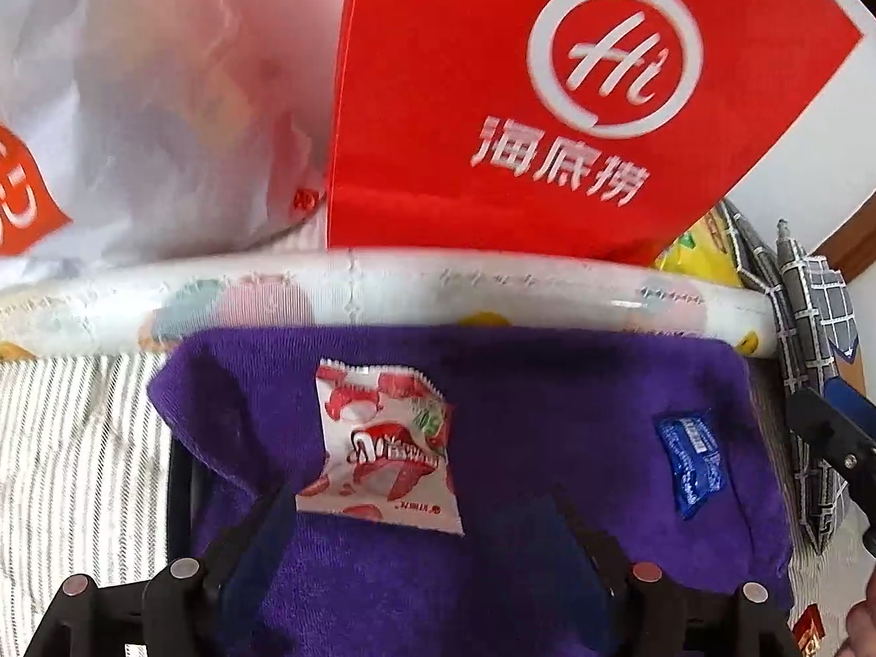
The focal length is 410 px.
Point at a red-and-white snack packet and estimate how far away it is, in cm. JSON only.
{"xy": [385, 448], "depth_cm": 15.7}
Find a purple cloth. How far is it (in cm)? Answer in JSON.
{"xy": [408, 627], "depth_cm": 15.0}
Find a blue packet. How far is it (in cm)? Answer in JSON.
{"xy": [690, 462], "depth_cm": 19.7}
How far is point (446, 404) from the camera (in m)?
0.190
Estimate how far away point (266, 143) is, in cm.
17.3
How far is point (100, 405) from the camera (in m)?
0.161
